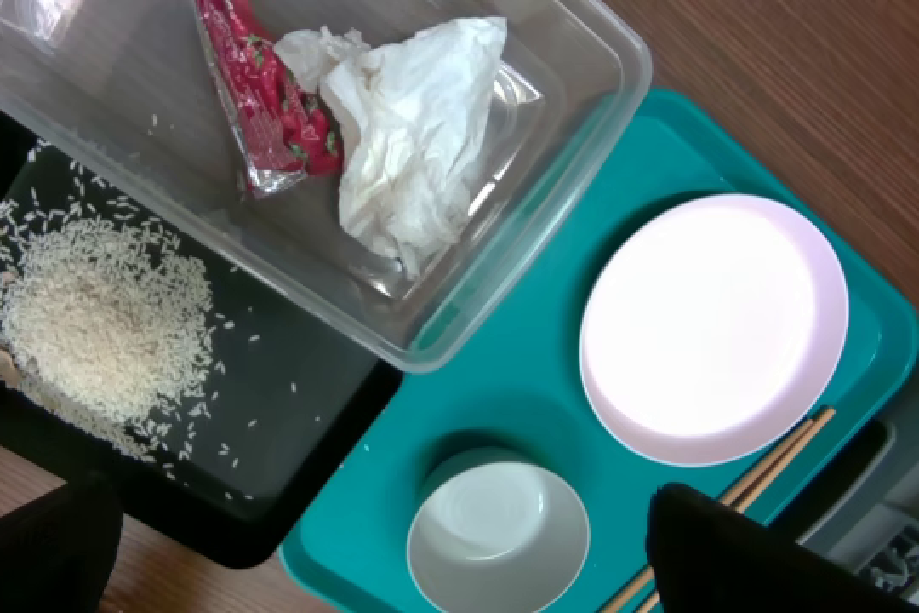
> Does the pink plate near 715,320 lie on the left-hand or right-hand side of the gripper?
Should be right.
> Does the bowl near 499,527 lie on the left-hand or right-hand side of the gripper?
Should be right.
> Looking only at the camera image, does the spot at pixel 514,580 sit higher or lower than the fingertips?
In the camera image, the spot at pixel 514,580 appears lower than the fingertips.
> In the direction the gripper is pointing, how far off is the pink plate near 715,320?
27.0 cm in the pointing direction.
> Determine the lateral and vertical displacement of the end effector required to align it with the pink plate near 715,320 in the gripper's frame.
Move 23.0 cm right and 10.4 cm down.
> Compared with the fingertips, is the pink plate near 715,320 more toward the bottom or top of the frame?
The pink plate near 715,320 is nearer the top of the frame than the fingertips.
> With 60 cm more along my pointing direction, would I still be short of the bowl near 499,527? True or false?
false
